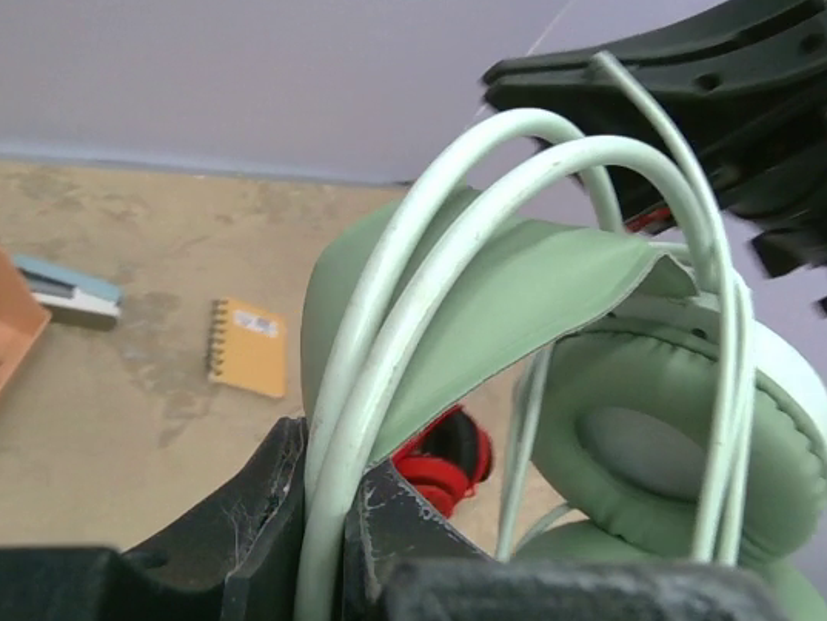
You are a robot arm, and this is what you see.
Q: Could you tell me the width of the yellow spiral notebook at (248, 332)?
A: About 8.4 cm.
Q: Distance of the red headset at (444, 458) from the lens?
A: About 67.9 cm.
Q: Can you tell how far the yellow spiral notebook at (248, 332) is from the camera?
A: About 70.4 cm.
